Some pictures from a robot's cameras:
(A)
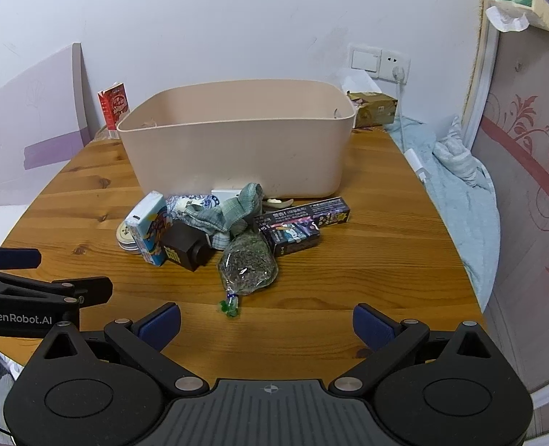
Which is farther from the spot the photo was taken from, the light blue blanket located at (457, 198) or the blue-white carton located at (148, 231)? light blue blanket
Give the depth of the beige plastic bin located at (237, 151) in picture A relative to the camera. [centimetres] 28.4
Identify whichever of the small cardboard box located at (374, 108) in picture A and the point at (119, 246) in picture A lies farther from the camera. small cardboard box located at (374, 108) in picture A
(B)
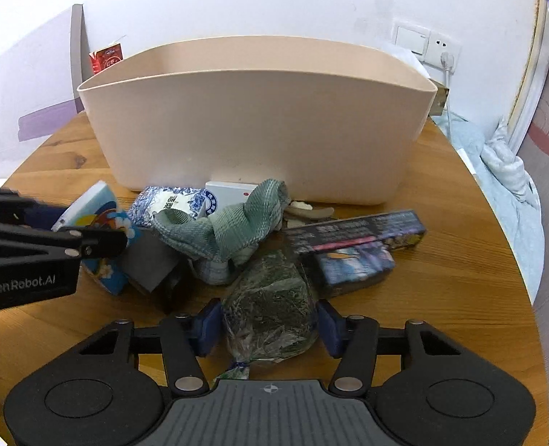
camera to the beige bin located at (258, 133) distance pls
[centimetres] 17.2
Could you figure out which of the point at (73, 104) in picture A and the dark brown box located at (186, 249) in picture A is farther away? point at (73, 104) in picture A
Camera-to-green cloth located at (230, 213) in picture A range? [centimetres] 24.6
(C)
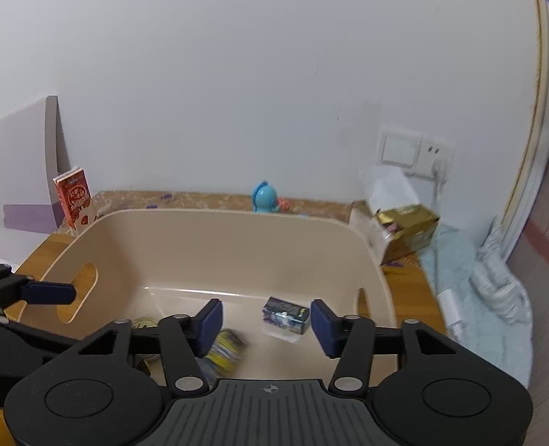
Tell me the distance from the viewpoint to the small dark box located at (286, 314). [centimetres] 28.1
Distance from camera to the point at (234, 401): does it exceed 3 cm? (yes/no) yes
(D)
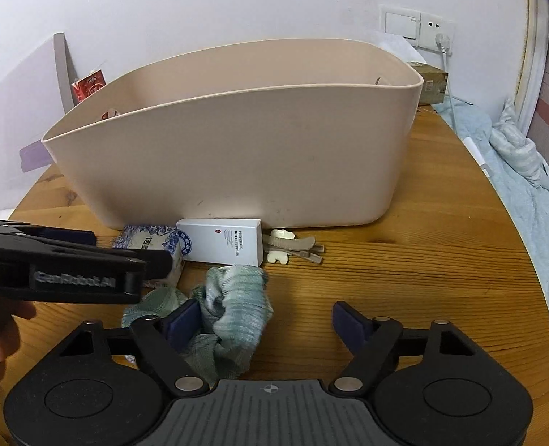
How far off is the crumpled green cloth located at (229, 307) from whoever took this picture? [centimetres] 11.9
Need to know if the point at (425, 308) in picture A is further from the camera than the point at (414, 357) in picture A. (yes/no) yes
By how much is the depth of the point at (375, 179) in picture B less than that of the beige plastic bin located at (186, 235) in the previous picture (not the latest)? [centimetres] 9.5
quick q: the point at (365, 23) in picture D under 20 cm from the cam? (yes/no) no
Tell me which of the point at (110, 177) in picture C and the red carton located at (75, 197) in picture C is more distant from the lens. point at (110, 177) in picture C
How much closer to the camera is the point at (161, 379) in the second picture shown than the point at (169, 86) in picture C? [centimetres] 34.3
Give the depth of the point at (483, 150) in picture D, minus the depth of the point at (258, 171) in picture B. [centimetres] 17.1
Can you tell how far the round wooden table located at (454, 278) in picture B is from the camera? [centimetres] 18.2
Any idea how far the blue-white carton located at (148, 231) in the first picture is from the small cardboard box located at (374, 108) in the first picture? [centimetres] 50.4
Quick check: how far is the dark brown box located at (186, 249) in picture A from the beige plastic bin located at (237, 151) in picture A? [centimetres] 11.6
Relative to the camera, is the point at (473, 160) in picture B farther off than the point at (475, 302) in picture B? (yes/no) yes
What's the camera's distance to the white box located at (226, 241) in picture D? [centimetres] 18.1
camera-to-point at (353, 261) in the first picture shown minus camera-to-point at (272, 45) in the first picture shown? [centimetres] -31.2
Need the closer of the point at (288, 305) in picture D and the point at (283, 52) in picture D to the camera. point at (288, 305) in picture D
